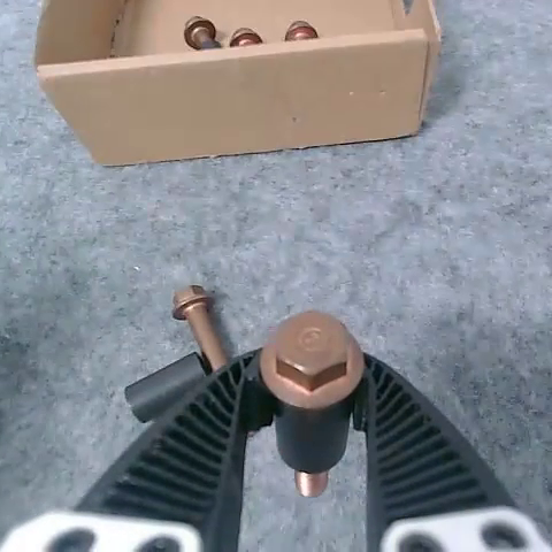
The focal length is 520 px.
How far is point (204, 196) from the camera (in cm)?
28.9
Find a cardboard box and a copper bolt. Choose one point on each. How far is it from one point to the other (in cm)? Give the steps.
Cardboard box: at (143, 98), depth: about 26.2 cm
Copper bolt: at (191, 301), depth: about 24.3 cm
Gap in the image plane: about 10.6 cm
Depth gap = 26.2 - 24.3 = 1.9 cm
Total distance = sqrt(gap in the image plane^2 + depth gap^2) = sqrt(10.6^2 + 1.9^2) = 10.8 cm
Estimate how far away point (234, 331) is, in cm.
25.2
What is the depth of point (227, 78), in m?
0.254
